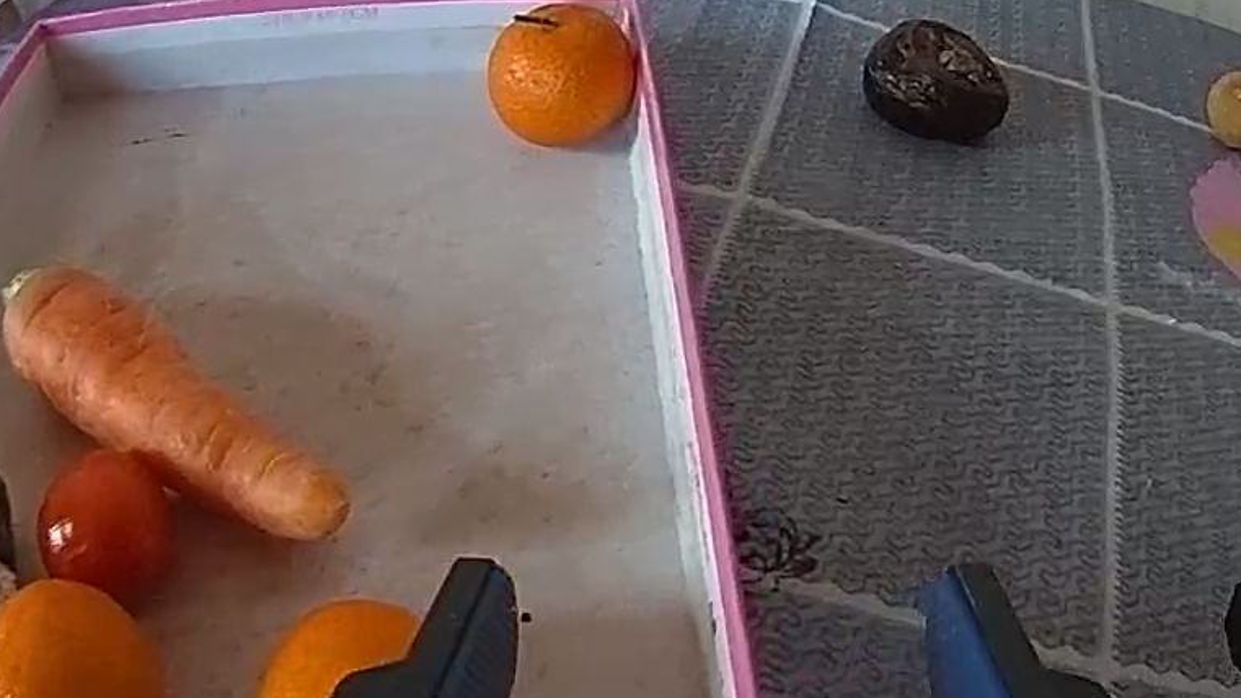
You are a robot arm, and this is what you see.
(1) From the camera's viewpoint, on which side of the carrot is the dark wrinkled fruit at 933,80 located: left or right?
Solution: Right.
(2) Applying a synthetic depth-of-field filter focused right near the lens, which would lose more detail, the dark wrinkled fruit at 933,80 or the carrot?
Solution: The dark wrinkled fruit.
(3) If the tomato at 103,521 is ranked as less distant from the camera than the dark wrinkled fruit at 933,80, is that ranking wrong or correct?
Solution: Correct.
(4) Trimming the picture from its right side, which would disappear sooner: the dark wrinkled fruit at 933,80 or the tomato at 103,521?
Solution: The dark wrinkled fruit.
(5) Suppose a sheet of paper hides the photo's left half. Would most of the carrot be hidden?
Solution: Yes.
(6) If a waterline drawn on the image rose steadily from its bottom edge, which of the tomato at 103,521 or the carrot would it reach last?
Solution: The carrot.
